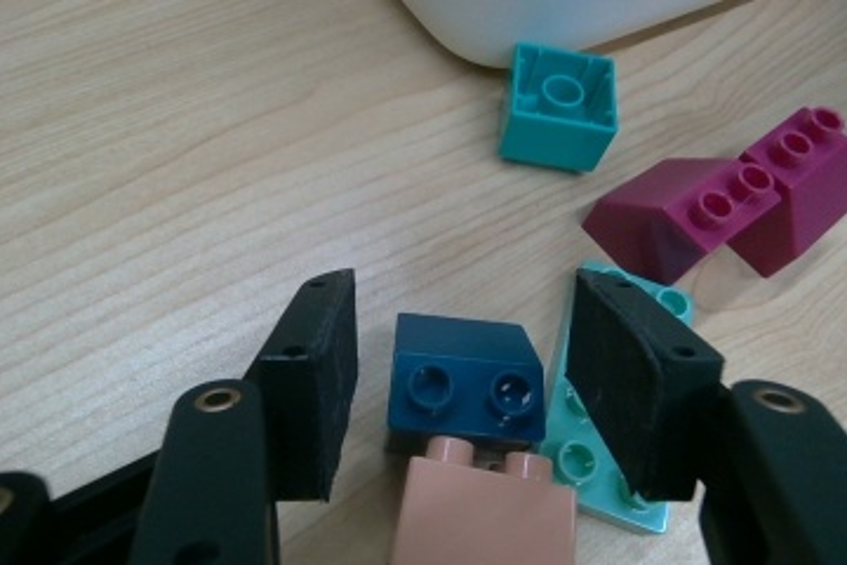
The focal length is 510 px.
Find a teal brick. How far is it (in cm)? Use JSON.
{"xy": [561, 107], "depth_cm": 15.3}
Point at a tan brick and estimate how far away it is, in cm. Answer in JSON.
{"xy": [485, 507], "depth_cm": 9.0}
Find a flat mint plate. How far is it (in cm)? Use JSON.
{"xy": [596, 460], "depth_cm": 11.4}
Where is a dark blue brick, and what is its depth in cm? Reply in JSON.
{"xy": [462, 380], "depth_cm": 10.5}
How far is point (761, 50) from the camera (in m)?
0.206
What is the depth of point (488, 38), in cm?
16.4
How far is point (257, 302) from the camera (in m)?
0.139
